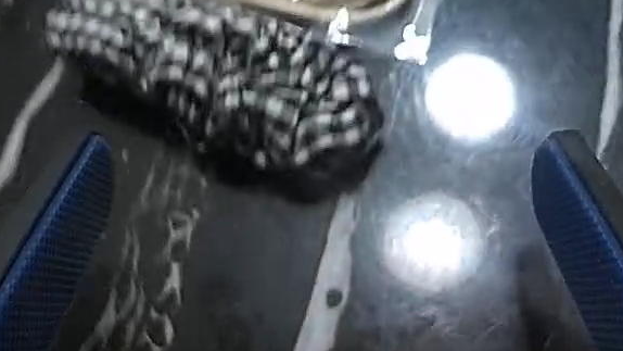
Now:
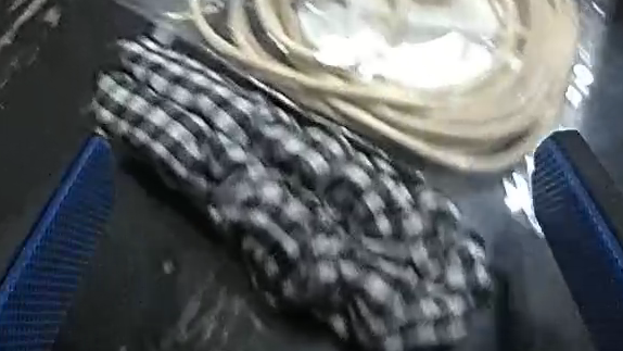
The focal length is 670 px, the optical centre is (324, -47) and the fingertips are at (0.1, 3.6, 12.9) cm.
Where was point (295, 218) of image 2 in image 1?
[201, 67]
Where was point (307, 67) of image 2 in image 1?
out of view
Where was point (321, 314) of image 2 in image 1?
[244, 150]
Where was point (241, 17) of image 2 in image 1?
out of view
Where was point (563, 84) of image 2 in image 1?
out of view
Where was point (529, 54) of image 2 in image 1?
out of view
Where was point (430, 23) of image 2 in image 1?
out of view
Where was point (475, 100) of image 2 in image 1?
out of view
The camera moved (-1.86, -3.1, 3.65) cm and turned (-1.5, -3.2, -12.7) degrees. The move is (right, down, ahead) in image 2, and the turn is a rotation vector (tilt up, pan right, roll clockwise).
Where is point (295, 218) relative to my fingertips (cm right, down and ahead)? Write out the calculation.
In image 1: (201, 67)
Lens distortion: large, but it mostly cancels out here
Corrected for the turn = (201, 67) rotated by (1.5, 3.2, 12.7) degrees = (220, 23)
Parallax in y = 23 - 218 = -195 px
Pixels from centre = 23 - (-47) = 70 px
Depth = (focal length * move down - pixels from centre * move ahead) / parallax = (670 * (-3.1) - 70 * 3.65) / (-195) = (-2077 - 255.5) / (-195) = -2332.5 / (-195) = 12.0 cm
Right of the camera: about -0.5 cm
Down from the camera: about 5.0 cm
Offset = (right, down, depth) - fingertips = (-0.5, 5.0, 12.0) - (0.1, 3.6, 12.9) = (-0.6, 1.4, -0.9) cm
Between the fingers? maybe
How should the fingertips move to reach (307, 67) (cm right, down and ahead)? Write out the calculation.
In image 1: out of view, so can't triangulate
Depth by eye: about 14.7 cm
Right of the camera = (x - centre x) * depth / focal length = (307 - 324) * 14.7 / 670 = -0.4 cm
Down from the camera = (y - centre y) * depth / focal length = (67 - (-47)) * 14.7 / 670 = 2.5 cm
Offset = (right, down, depth) - fingertips = (-0.4, 2.5, 14.7) - (0.1, 3.6, 12.9) = (-0.5, -1.1, 1.8) cm
Between the fingers? no
